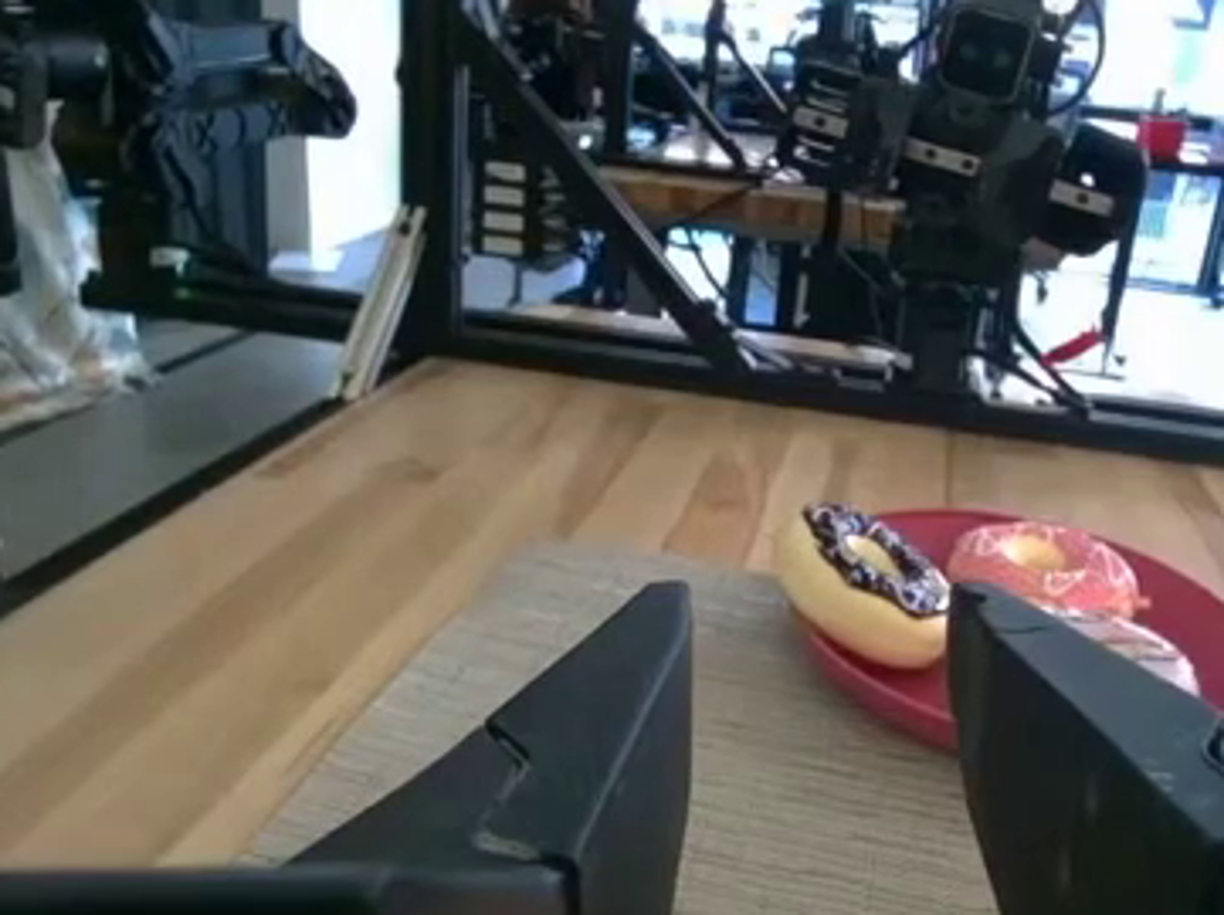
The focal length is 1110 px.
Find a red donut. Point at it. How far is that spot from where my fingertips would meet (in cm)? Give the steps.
Where the fingertips would meet: at (844, 649), depth ≈ 10.9 cm
Red donut: at (1032, 557), depth ≈ 49.4 cm
Forward = object depth - fingertip depth = 49.4 - 10.9 = 38.5 cm
Right of the fingertips ≈ 12.2 cm
Down from the fingertips ≈ 2.5 cm
Distance = √(forward² + right² + down²) = √(38.5² + 12.2² + 2.5²) = 40.5 cm
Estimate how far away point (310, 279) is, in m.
0.844
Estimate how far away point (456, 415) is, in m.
0.690
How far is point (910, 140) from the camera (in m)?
0.571
